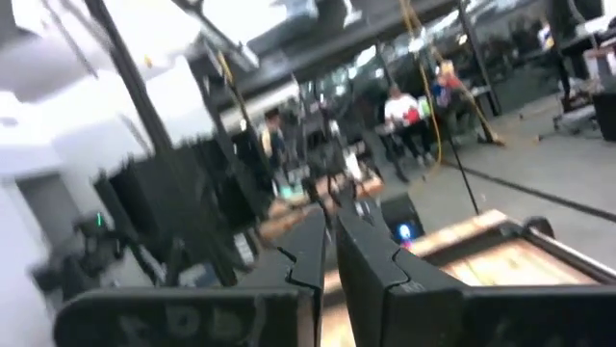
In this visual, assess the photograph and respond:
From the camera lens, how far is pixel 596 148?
9.005ft

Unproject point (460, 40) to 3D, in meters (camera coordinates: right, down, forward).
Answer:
(1.920, -1.672, 3.866)

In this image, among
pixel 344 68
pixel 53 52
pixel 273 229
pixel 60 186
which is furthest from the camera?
pixel 344 68

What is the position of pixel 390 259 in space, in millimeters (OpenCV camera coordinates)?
(19, 19, 69)

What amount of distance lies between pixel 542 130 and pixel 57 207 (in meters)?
5.243

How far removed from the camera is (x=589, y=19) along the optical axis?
10.218ft

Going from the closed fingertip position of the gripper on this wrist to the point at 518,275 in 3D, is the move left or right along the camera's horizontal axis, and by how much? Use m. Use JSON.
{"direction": "right", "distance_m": 0.432}

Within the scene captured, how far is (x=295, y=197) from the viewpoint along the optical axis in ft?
7.117

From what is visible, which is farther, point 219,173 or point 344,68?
point 344,68

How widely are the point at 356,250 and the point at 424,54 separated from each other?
14.310ft

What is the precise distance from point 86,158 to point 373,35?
338.2 centimetres

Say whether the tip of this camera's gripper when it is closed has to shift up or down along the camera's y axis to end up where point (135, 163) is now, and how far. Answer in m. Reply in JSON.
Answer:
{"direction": "up", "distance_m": 0.093}

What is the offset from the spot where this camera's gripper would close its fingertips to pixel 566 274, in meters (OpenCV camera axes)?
(0.492, 0.174, 0.488)

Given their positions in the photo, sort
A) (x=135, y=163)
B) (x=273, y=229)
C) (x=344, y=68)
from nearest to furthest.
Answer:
(x=273, y=229)
(x=135, y=163)
(x=344, y=68)

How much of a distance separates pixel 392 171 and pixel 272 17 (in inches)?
106.87

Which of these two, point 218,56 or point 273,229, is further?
point 218,56

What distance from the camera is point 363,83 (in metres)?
3.953

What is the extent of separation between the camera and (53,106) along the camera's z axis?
9.068 feet

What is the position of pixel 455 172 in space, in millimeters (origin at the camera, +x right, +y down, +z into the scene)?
(1765, -26, 3684)

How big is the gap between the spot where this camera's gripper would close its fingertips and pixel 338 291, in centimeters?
79.1

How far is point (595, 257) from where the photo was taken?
1624 millimetres

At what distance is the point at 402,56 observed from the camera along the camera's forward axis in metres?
3.904

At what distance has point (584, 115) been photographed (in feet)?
10.539

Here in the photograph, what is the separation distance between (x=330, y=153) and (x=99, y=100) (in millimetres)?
2939

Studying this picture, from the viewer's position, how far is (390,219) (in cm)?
223.6

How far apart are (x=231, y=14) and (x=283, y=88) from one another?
1.369 metres

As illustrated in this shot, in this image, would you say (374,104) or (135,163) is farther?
(374,104)
